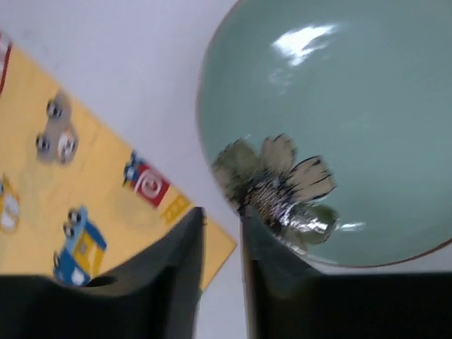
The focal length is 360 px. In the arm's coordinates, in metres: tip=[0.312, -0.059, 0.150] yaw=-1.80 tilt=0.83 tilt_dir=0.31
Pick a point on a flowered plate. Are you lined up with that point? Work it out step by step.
Flowered plate: at (360, 111)
Spot straight below the gripper: (314, 166)
Error right in the picture ≈ 0.030 m
Error up in the picture ≈ 0.039 m
Picture right, in the arm's axes = (cos(yaw), sin(yaw)) = (cos(-1.80), sin(-1.80)) = (-0.227, -0.974)
Picture up, in the arm's axes = (-sin(yaw), cos(yaw)) = (0.974, -0.227)
Move = error right · picture right + error up · picture up = 0.030 · (-0.227, -0.974) + 0.039 · (0.974, -0.227) = (0.031, -0.038) m
Target = tip + move = (0.312, -0.059) + (0.031, -0.038) = (0.343, -0.097) m
Distance to move = √(0.031² + (-0.038)²) = 0.049 m
Lined up (within 0.02 m)? 0.049 ≥ 0.02, so no
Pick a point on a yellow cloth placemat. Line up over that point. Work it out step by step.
Yellow cloth placemat: at (62, 202)
Spot straight below the gripper: (314, 166)
Error right in the picture ≈ -0.287 m
Error up in the picture ≈ -0.062 m
Picture right, in the arm's axes = (cos(yaw), sin(yaw)) = (cos(-1.80), sin(-1.80)) = (-0.227, -0.974)
Picture up, in the arm's axes = (-sin(yaw), cos(yaw)) = (0.974, -0.227)
Move = error right · picture right + error up · picture up = -0.287 · (-0.227, -0.974) + (-0.062) · (0.974, -0.227) = (0.005, 0.294) m
Target = tip + move = (0.312, -0.059) + (0.005, 0.294) = (0.317, 0.235) m
Distance to move = √(0.005² + 0.294²) = 0.294 m
Lined up before the move (within 0.02 m)? 0.294 ≥ 0.02, so no
